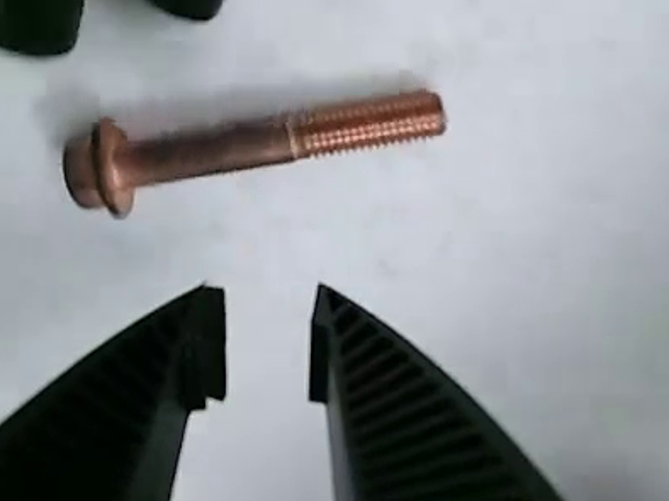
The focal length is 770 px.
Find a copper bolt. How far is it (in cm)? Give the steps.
Pixel: (106, 165)
Endpoints: (67, 179), (399, 93)
Apparent span = sqrt((399 - 67)^2 + (179 - 93)^2) = 343 px
True span: about 6.8 cm
Depth = focal length * true span / apparent span = 770 * 6.8 / 343 = 15.3 cm
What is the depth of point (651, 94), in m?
0.142
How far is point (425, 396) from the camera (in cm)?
10.2
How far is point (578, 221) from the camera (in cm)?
16.3
